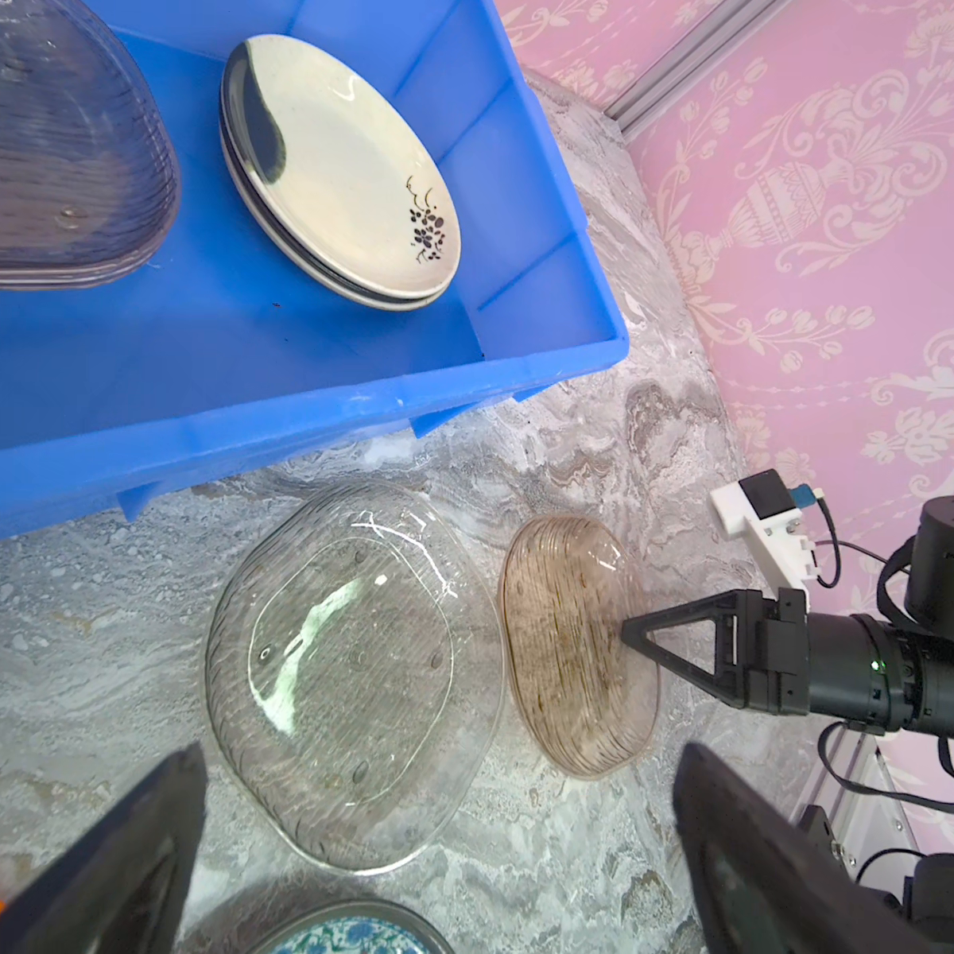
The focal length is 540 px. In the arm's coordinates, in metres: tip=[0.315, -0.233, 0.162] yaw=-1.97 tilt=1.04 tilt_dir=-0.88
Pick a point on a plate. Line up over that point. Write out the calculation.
Plate: at (353, 641)
Going straight down, the gripper lands at: (187, 746)
Offset right in the picture ≈ 0.068 m
Offset up in the picture ≈ 0.040 m
Picture right, in the arm's axes = (cos(yaw), sin(yaw)) = (cos(-1.97), sin(-1.97)) = (-0.389, -0.921)
Picture up, in the arm's axes = (-sin(yaw), cos(yaw)) = (0.921, -0.389)
Move = offset right · picture right + offset up · picture up = 0.068 · (-0.389, -0.921) + 0.040 · (0.921, -0.389) = (0.010, -0.078) m
New position = tip + move = (0.315, -0.233) + (0.010, -0.078) = (0.325, -0.311) m
Length of the move = √(0.010² + (-0.078)²) = 0.079 m
Lined up already (within 0.02 m)? 0.079 ≥ 0.02, so no
